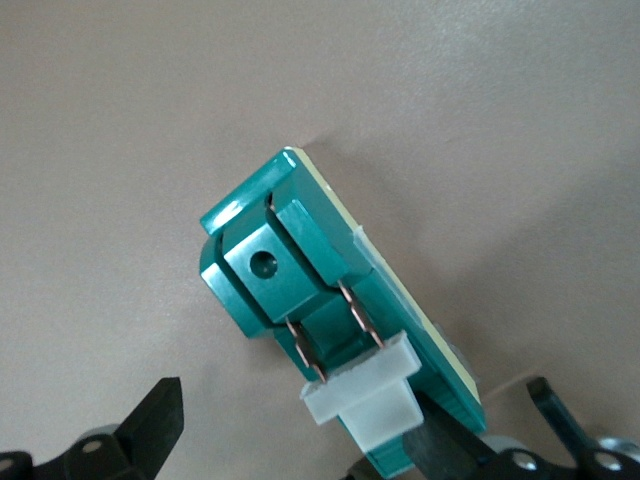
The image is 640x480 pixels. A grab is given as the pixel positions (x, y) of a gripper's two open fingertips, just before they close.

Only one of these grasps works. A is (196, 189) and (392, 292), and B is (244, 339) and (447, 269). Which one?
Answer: B

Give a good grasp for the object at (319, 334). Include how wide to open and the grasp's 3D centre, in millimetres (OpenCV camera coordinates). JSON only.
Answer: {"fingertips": [[275, 354], [417, 260]], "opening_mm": 66, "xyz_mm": [7, 26, 144]}

